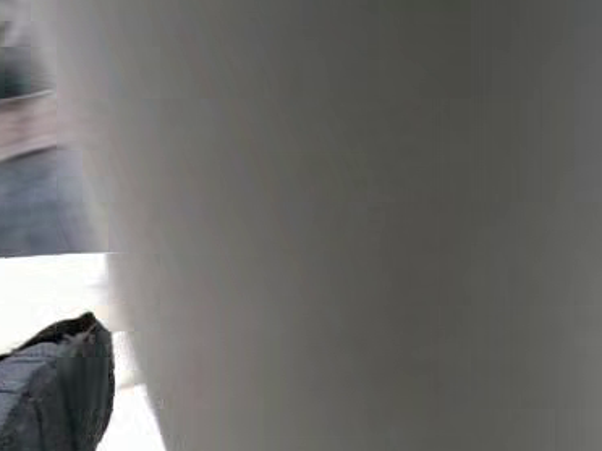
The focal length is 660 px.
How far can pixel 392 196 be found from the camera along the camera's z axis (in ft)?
0.18

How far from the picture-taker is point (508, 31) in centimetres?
4.7

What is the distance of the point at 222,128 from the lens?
0.06 m

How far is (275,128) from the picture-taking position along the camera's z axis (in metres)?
0.06

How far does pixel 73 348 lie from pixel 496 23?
67 mm

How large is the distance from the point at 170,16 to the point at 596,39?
0.105 ft

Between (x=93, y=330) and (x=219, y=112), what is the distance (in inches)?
2.05

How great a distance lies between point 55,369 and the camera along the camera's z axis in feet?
0.26

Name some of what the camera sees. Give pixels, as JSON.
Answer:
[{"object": "leg", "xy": [394, 249]}]

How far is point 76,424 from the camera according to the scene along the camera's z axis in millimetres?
83

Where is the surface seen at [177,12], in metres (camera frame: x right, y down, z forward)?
(-0.010, -0.017, 0.054)

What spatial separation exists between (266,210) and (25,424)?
0.04 m

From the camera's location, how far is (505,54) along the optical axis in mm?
48

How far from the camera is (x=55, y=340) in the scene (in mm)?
90

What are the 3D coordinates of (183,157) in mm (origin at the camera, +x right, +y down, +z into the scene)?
(-11, -6, 60)
